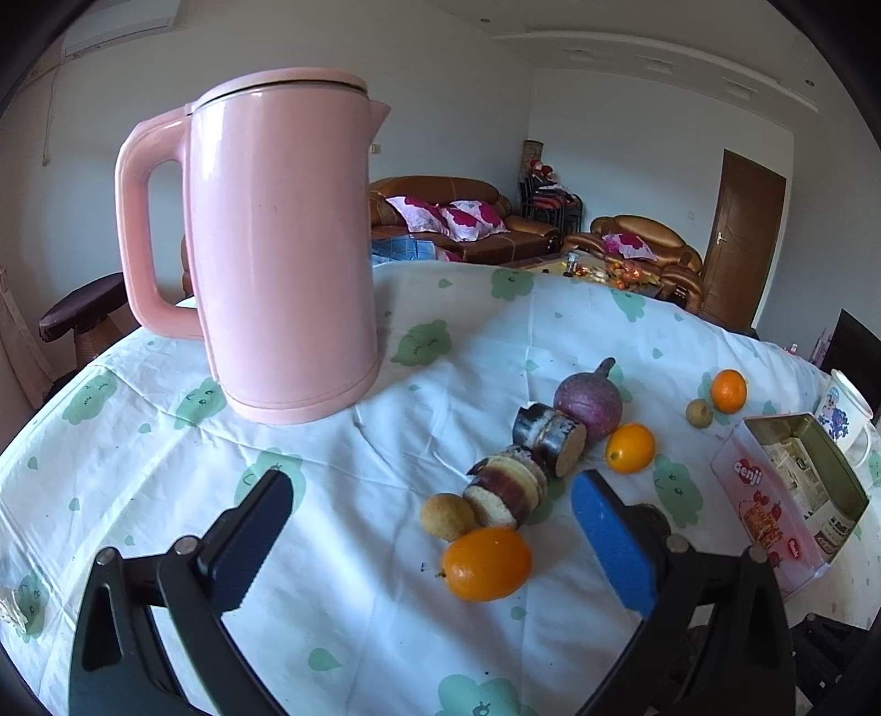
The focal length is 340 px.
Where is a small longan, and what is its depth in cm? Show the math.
Location: (447, 515)
Edges: (423, 529), (470, 503)
Size in pixels = √((470 − 423)² + (529 − 503)²) = 54 px
Physical size ≈ 2.6 cm
Distance = focal length × physical size ÷ size in pixels = 340 × 2.6 ÷ 54 = 16.4 cm
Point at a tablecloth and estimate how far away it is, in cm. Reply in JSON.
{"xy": [468, 342], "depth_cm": 30.7}
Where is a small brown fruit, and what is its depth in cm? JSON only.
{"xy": [700, 412], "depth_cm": 23.2}
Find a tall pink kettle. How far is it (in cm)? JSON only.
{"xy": [276, 243], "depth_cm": 16.8}
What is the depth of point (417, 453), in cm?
20.7
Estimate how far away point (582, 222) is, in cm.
371.5
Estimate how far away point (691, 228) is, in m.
2.790
